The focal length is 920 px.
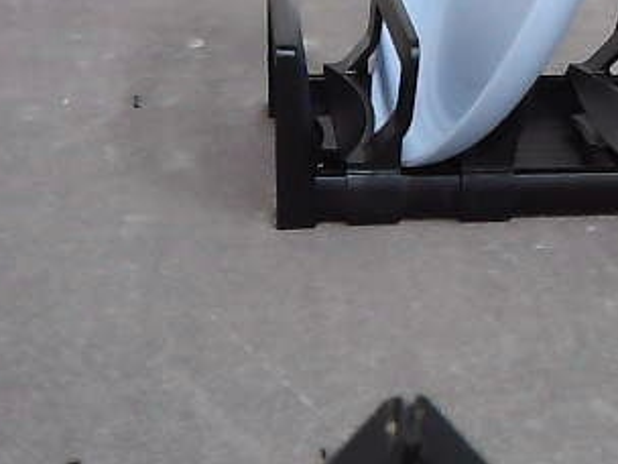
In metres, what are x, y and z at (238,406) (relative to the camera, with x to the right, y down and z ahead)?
(-0.022, 0.055, 0.297)

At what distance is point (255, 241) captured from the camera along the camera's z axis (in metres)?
0.375

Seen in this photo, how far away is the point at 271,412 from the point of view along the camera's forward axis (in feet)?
0.966

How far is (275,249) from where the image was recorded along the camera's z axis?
37.0 cm

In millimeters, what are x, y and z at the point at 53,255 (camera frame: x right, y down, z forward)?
(-96, 9, 364)

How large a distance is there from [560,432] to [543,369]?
3.0 cm

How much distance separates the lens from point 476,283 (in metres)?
0.354

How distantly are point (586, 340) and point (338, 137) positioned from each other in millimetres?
157

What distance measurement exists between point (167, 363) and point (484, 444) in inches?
4.25

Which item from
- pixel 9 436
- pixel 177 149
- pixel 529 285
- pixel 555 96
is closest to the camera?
pixel 9 436

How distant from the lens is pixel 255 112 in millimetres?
472

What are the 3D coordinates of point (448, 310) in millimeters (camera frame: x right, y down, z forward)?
(52, 29, 339)

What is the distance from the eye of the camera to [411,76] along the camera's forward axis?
365mm

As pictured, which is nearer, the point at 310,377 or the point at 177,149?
the point at 310,377

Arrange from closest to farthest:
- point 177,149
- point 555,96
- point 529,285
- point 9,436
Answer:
point 9,436 → point 529,285 → point 177,149 → point 555,96

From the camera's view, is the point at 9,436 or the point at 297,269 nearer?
the point at 9,436

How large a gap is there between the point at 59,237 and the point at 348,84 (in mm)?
156

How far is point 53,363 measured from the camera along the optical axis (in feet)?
1.025

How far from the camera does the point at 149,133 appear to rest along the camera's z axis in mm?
448

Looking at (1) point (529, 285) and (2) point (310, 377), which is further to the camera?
(1) point (529, 285)

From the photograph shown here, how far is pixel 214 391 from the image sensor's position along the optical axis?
0.302 metres

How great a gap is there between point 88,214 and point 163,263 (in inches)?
1.88

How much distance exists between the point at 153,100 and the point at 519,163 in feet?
0.614
